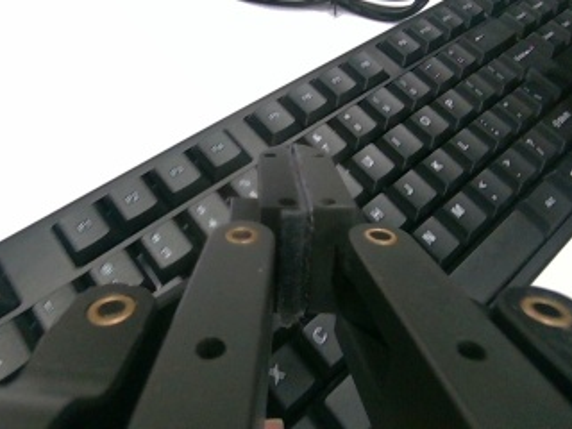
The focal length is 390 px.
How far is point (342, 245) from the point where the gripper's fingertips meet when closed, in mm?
31

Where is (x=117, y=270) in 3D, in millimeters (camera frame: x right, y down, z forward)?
(-55, 18, 122)

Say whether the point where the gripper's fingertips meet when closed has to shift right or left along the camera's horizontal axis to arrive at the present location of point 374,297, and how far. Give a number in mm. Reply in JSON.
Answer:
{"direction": "right", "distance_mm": 17}

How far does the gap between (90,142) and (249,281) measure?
137 mm

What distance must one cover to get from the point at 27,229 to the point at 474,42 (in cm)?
22.3

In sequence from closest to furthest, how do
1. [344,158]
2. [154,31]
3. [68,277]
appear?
[68,277], [344,158], [154,31]

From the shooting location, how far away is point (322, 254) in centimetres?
8.6

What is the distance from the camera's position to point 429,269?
70 millimetres

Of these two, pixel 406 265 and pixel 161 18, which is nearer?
pixel 406 265

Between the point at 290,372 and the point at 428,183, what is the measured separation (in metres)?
0.09

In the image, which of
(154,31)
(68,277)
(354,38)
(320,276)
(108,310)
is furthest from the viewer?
(354,38)

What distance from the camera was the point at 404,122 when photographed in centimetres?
17.4

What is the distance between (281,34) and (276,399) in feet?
0.62

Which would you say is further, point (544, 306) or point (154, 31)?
point (154, 31)

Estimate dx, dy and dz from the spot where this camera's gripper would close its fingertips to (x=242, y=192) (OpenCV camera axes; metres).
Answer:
(-0.014, -0.004, 0.035)

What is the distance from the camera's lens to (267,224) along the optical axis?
8.4cm

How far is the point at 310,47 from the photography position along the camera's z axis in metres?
0.22

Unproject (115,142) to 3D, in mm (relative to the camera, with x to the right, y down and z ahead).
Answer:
(-76, -32, 169)

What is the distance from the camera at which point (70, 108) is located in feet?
0.57

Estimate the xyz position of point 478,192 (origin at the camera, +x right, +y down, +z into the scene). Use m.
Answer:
(0.078, -0.009, 0.162)

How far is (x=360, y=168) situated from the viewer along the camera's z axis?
157 millimetres

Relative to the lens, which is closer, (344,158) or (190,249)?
(190,249)

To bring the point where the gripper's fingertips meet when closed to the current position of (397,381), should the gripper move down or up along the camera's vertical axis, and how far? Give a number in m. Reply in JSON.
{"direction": "down", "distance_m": 0.030}

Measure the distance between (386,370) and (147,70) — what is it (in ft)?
0.60

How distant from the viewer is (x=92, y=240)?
0.413ft

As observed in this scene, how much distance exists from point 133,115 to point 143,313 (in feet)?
0.46

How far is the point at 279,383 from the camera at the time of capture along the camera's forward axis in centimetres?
11.6
